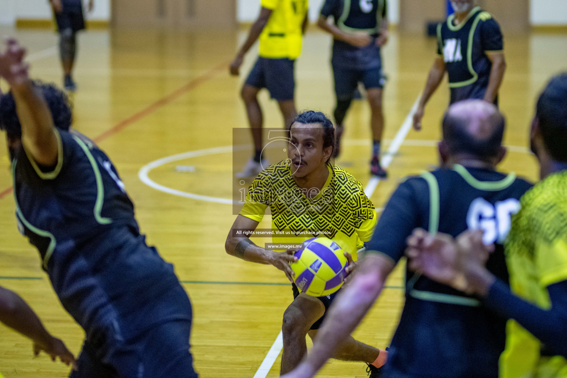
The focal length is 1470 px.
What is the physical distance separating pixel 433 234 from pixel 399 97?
21.1m

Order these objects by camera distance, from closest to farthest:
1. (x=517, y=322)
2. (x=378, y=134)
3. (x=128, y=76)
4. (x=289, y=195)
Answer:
(x=517, y=322), (x=289, y=195), (x=378, y=134), (x=128, y=76)

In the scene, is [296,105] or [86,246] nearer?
[86,246]

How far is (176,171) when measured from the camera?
16266mm

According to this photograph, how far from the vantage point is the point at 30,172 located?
4945 mm

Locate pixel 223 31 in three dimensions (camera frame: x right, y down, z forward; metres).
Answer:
(-1.84, -4.83, 45.12)

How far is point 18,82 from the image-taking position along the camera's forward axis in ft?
15.0

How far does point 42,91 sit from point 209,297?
15.9ft

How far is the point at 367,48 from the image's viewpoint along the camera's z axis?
1541 centimetres

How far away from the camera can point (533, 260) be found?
410 centimetres

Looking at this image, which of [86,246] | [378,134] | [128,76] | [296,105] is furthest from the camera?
[128,76]

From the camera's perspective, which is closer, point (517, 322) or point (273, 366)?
point (517, 322)

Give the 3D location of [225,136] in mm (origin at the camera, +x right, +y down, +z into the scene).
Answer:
(-766, -692, 19547)

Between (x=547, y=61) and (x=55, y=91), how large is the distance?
2747 centimetres

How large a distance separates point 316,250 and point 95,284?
1638 millimetres

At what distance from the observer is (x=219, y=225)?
12.8 metres

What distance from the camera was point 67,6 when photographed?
2528 centimetres

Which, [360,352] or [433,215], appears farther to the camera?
[360,352]

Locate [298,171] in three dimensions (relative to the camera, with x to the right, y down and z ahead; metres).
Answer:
(0.07, -0.08, 6.77)

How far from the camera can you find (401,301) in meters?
9.70

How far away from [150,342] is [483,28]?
7666 mm

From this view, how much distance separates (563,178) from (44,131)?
167 centimetres

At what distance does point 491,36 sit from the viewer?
40.0 feet
